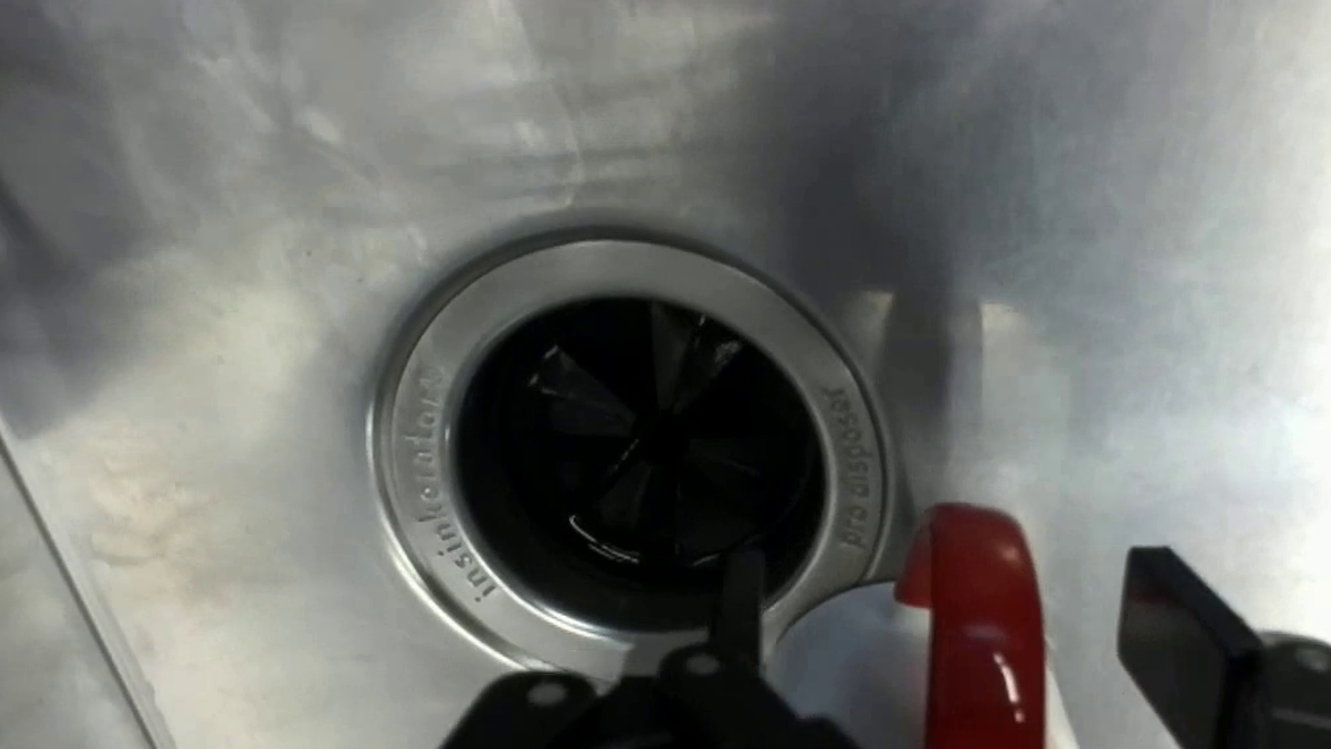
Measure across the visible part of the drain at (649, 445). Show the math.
True size ≈ 11.4 cm
Edges: (388, 515), (859, 389)
Apparent size = √((859 − 388)² + (515 − 389)²) = 488 px
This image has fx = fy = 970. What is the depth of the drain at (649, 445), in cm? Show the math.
Distance = focal length × true size / apparent size = 970 × 11.4 / 488 = 22.7 cm
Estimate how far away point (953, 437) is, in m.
0.208
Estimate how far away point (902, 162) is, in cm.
18.3
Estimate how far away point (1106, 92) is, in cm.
17.4
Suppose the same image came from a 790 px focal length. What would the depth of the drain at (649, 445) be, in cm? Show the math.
Distance = focal length × true size / apparent size = 790 × 11.4 / 488 = 18.5 cm
